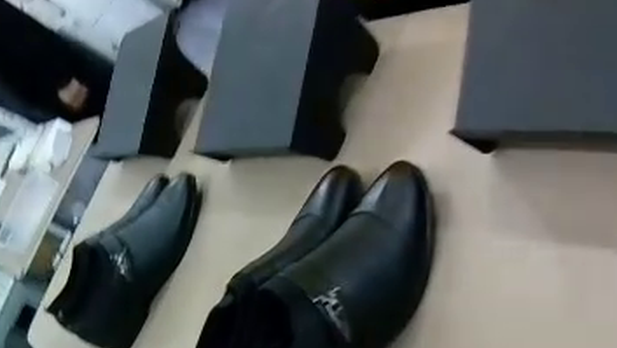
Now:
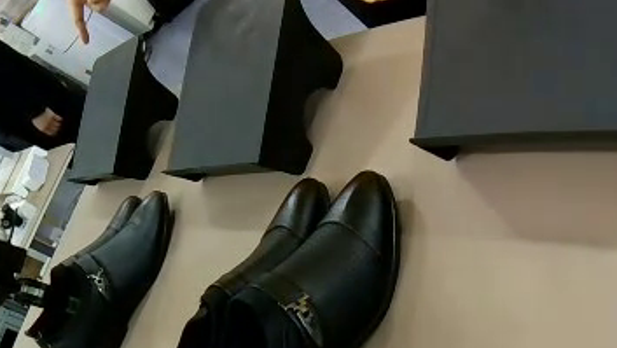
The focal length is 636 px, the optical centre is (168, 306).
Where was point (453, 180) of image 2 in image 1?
[490, 175]
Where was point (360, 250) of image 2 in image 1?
[393, 243]
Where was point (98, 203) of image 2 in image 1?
[123, 181]
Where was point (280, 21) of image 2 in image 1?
[317, 3]
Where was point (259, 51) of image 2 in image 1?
[293, 33]
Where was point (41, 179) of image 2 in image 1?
[64, 154]
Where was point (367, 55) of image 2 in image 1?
[405, 41]
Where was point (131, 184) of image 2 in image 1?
[157, 163]
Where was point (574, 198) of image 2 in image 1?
[614, 200]
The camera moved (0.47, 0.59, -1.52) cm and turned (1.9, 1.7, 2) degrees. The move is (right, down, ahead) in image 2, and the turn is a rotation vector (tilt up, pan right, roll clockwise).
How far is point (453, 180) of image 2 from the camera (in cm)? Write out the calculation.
In image 1: (490, 175)
Lens distortion: too large to triangulate
Estimated depth ≈ 49.3 cm
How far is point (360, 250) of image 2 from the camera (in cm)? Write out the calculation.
In image 1: (393, 243)
Lens distortion: too large to triangulate
Estimated depth ≈ 50.3 cm
